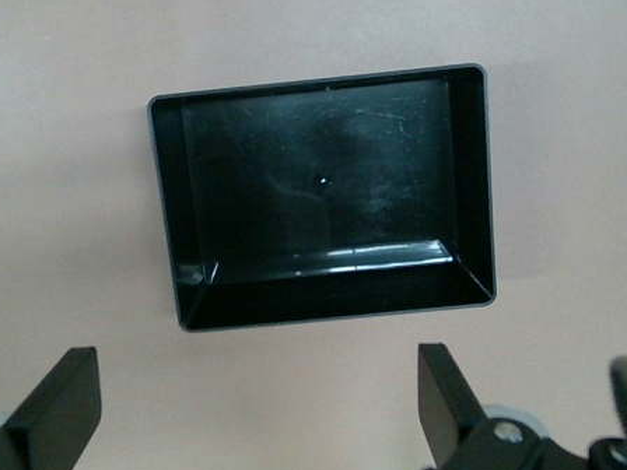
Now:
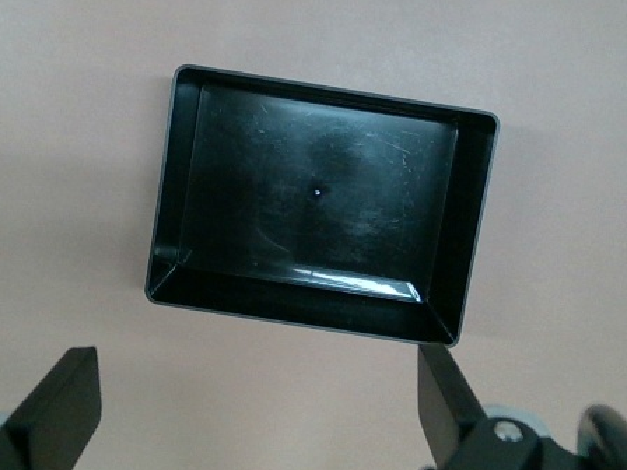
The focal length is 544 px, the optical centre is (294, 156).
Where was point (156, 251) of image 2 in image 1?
[179, 281]
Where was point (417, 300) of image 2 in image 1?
[449, 260]
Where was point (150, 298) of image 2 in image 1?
[186, 329]
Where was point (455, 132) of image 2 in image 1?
[445, 85]
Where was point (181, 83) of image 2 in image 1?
[157, 114]
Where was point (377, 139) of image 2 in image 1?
[368, 113]
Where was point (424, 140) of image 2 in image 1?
[416, 101]
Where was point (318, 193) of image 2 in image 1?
[324, 181]
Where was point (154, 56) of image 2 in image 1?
[127, 89]
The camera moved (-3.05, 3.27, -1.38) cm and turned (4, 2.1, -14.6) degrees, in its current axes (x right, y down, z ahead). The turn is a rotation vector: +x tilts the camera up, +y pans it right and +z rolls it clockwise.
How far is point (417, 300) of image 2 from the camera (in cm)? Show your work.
Match in image 1: (449, 260)
Lens distortion: small
Corrected for the turn = (449, 260) rotated by (-4, -2.1, 14.6) degrees = (394, 332)
Disparity in y = 332 − 300 = 32 px
Pixels from centre = 332 − 156 = 176 px
Depth = (focal length × move down − pixels from centre × move ahead) / disparity = (544 × 3.27 − 176 × (-1.38)) / 32 = (1778.88 − (-242.88)) / 32 = 2021.76 / 32 = 63.2 cm
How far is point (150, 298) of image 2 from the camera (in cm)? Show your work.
Match in image 1: (186, 329)
Lens distortion: small
Corrected for the turn = (186, 329) rotated by (-4, -2.1, 14.6) degrees = (116, 336)
Disparity in y = 336 − 298 = 38 px
Pixels from centre = 336 − 156 = 180 px
Depth = (focal length × move down − pixels from centre × move ahead) / disparity = (544 × 3.27 − 180 × (-1.38)) / 38 = (1778.88 − (-248.4)) / 38 = 2027.28 / 38 = 53.3 cm
